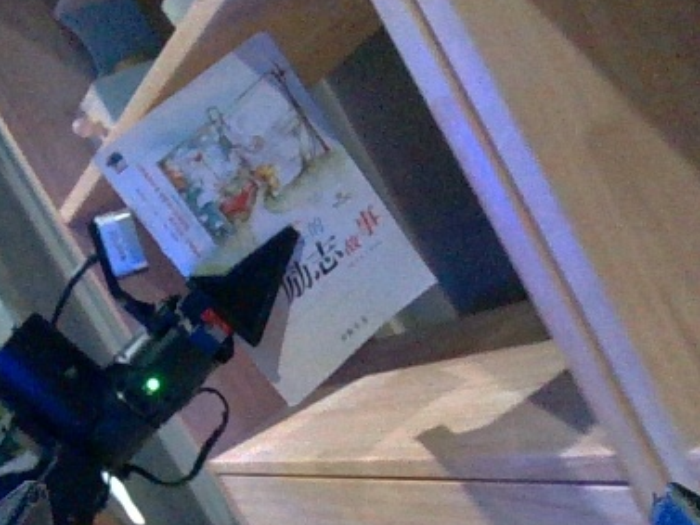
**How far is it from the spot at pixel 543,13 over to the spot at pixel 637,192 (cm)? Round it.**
My estimate is 10 cm.

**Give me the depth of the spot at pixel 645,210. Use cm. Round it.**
The depth is 39 cm.

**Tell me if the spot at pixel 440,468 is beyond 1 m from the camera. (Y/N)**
N

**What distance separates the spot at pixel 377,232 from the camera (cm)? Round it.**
Its depth is about 51 cm.

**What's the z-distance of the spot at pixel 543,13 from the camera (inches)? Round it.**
Maybe 15 in.

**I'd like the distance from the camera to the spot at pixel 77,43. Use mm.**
That's 913 mm.

